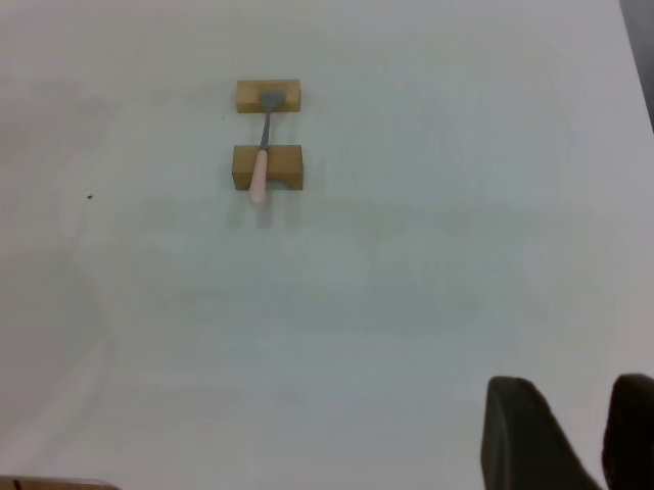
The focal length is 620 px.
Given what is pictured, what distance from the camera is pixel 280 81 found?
595 millimetres

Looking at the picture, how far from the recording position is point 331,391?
0.467 metres

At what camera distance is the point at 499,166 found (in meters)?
0.561

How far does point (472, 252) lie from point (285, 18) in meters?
0.325

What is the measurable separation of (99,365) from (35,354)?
2.06 inches

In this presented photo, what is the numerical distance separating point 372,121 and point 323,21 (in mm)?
141

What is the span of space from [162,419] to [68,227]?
0.636 ft

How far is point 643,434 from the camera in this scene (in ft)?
0.378

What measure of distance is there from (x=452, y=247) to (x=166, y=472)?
283 millimetres

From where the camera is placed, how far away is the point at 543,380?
46.7cm

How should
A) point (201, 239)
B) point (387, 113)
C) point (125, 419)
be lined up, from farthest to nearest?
point (387, 113) > point (201, 239) > point (125, 419)

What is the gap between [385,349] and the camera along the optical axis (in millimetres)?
481

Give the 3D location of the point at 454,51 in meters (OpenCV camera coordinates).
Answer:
(0.133, -0.200, 0.629)

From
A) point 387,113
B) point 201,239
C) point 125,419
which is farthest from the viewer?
point 387,113

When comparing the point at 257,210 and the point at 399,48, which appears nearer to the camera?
the point at 257,210

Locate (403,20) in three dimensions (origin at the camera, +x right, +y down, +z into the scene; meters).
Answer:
(0.085, -0.239, 0.651)

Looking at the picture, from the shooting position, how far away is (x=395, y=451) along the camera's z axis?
17.51 inches

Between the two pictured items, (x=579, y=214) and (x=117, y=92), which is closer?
(x=579, y=214)

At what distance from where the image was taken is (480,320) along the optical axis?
19.34 inches

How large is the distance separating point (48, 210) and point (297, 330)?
0.248 metres

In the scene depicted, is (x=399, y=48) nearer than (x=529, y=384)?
No

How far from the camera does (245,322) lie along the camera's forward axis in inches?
19.47

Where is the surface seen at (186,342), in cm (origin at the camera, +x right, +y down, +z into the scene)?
(-10.6, 7.2, 48.8)
